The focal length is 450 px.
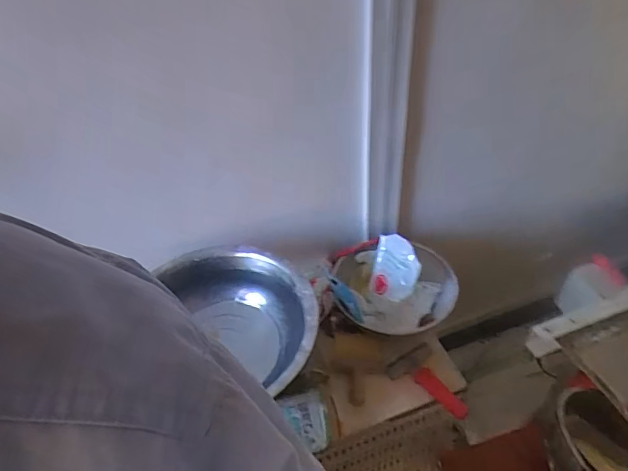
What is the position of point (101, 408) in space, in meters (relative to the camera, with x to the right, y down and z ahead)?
(-0.058, 0.047, 0.124)

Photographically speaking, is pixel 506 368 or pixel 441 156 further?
pixel 506 368

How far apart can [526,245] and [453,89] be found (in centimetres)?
77.5

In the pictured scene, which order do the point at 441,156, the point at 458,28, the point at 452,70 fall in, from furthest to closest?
the point at 441,156 → the point at 452,70 → the point at 458,28

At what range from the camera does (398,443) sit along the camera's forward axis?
917 mm

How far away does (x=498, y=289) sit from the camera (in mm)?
1447

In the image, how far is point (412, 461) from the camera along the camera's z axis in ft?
3.286

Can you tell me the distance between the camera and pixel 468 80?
71.7cm

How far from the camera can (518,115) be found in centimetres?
85.1

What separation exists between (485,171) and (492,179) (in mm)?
39

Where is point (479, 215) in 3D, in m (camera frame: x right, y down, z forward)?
(0.426, -0.050, 1.163)

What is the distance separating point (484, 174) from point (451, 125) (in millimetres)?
220

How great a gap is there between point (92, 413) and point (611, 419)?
3.286 feet

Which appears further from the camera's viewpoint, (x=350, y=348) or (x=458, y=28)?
(x=350, y=348)

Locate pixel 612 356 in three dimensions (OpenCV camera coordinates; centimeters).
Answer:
(66.2, 26.8, 100.1)

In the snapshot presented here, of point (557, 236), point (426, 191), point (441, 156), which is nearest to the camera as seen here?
point (441, 156)

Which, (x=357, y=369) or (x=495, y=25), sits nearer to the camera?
(x=495, y=25)

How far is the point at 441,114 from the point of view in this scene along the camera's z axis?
2.708ft

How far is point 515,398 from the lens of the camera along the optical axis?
1390 mm

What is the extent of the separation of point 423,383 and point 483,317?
70.7 cm

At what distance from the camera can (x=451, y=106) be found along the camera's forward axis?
0.791 meters

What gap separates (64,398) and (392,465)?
0.987m

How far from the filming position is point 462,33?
1.891 feet
